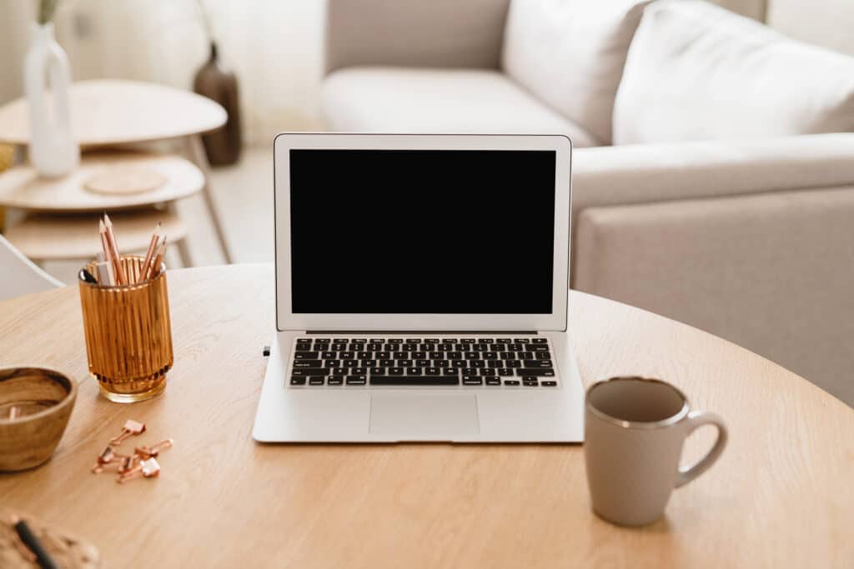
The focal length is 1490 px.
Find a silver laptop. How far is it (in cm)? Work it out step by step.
Position in the image: (422, 290)
Endpoints: (406, 438), (434, 137)
Span in the image = √((434 − 406)² + (438 − 137)²) = 302 px
Actual span ≈ 31.7 cm
Depth = focal length × actual span / span in the image = 1490 × 31.7 / 302 = 156.4 cm
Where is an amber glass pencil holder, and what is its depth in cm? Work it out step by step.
Position in the image: (128, 334)
Endpoints: (123, 256), (133, 401)
Span in the image = √((133 − 123)² + (401 − 256)²) = 145 px
Actual span ≈ 14.1 cm
Depth = focal length × actual span / span in the image = 1490 × 14.1 / 145 = 144.9 cm
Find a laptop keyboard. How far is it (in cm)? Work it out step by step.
Position in the image: (423, 362)
Endpoints: (292, 362), (554, 362)
Span in the image = 554 − 292 = 262 px
Actual span ≈ 26.6 cm
Depth = focal length × actual span / span in the image = 1490 × 26.6 / 262 = 151.3 cm
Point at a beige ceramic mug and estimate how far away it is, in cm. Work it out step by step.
Position in the image: (640, 447)
Endpoints: (621, 524), (655, 381)
Span in the image = √((655 − 621)² + (524 − 381)²) = 147 px
Actual span ≈ 12.5 cm
Depth = focal length × actual span / span in the image = 1490 × 12.5 / 147 = 126.7 cm
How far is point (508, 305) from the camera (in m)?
1.570
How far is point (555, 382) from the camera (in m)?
1.481
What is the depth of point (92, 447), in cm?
138.6
